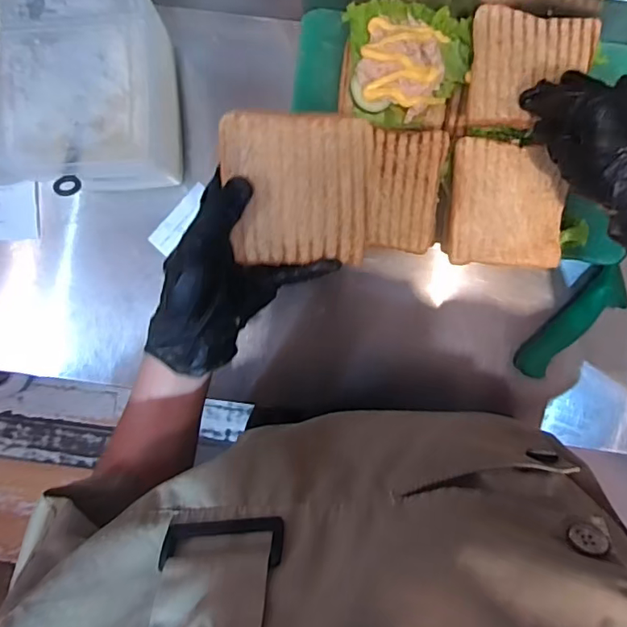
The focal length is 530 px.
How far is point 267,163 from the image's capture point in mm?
363

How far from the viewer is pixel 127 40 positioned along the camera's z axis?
1.388ft

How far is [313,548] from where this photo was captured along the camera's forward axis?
0.825ft

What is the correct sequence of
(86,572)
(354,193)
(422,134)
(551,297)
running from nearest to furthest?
(86,572) < (354,193) < (422,134) < (551,297)

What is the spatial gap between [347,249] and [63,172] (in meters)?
0.247

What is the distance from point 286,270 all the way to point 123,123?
0.176 meters

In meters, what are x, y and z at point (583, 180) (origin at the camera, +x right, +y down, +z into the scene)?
(0.195, -0.096, 0.384)

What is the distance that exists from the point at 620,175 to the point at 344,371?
28.8cm

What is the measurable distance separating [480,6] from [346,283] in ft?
0.872

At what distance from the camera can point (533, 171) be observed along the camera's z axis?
0.452 meters

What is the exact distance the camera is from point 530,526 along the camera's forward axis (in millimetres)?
243

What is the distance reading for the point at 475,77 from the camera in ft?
1.451

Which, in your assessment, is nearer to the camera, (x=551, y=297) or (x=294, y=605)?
(x=294, y=605)

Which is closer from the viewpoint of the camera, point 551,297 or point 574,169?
point 574,169

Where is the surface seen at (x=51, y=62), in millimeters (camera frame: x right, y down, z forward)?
(-209, -200, 423)

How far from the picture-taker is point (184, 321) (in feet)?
1.168

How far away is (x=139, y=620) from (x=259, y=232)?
0.235 m

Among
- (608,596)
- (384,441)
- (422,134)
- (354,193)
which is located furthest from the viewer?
(422,134)

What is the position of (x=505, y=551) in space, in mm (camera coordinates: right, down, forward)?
(82, 102, 227)

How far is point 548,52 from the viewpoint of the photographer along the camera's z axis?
1.452 ft

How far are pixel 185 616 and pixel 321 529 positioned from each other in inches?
2.78

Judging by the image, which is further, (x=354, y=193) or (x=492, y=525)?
(x=354, y=193)

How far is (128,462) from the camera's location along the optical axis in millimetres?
384
